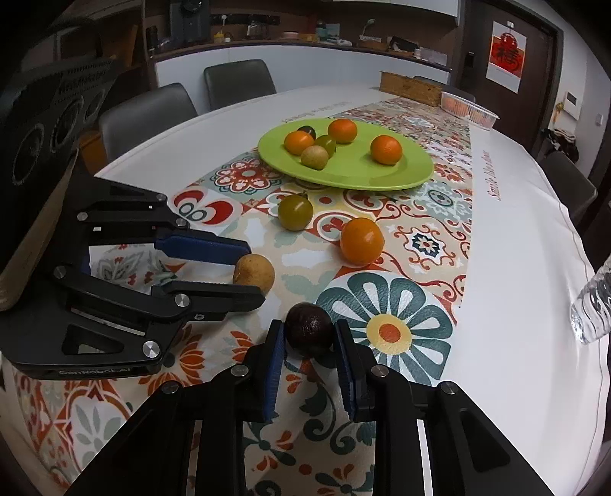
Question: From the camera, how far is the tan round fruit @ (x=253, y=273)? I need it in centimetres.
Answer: It's roughly 13.0 cm from the lens.

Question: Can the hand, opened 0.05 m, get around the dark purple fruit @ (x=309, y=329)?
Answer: yes

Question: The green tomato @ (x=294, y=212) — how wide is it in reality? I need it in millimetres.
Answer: Around 27 mm across.

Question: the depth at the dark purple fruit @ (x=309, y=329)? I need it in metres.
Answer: 0.108 m from the camera.

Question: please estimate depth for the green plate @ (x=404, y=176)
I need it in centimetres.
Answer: The green plate @ (x=404, y=176) sits about 22.5 cm away.

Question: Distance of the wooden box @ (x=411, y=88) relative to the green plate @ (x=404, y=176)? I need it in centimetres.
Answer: Straight line: 83.2 cm.

